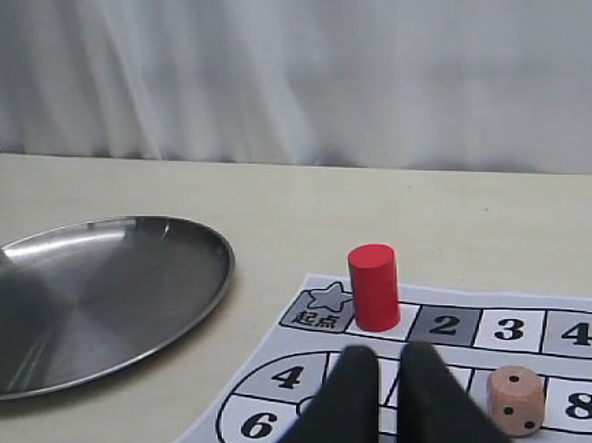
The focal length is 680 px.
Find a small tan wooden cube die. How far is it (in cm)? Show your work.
Position in the image: (515, 396)
Edges: (516, 366), (516, 435)
Apparent span = 435 − 366 = 69 px
Actual span ≈ 3.8 cm
Distance = focal length × actual span ÷ apparent span = 680 × 3.8 ÷ 69 = 37.4 cm
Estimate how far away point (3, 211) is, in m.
0.759
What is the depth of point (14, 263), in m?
0.621
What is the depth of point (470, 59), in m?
0.693
